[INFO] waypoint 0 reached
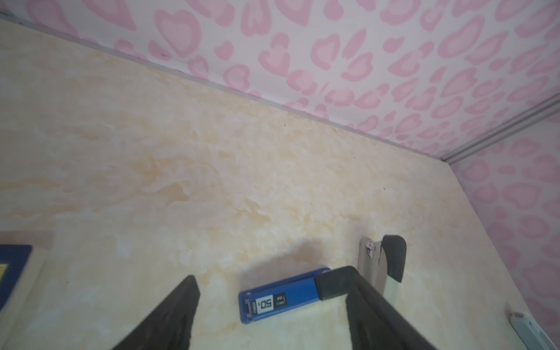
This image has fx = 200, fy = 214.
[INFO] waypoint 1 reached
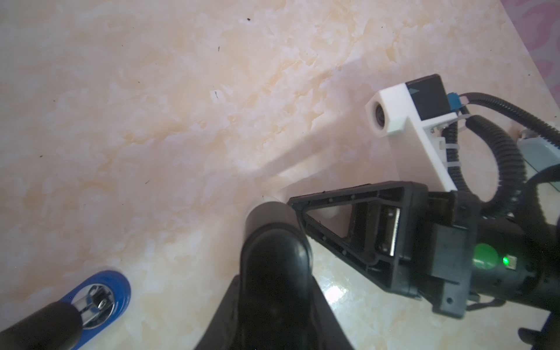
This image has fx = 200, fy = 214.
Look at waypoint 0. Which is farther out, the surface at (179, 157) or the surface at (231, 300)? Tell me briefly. Probably the surface at (179, 157).
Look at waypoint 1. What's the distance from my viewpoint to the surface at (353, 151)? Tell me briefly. Roughly 21.6 cm.
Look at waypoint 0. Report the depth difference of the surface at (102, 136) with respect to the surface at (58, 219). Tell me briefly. 5.6 cm behind.
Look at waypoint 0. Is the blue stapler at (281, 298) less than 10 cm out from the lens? no
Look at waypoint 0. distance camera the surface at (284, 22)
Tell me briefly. Approximately 34.1 cm.
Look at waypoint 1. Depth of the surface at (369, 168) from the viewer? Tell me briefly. Around 21.7 cm.
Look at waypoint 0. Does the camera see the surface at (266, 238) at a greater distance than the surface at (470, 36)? no
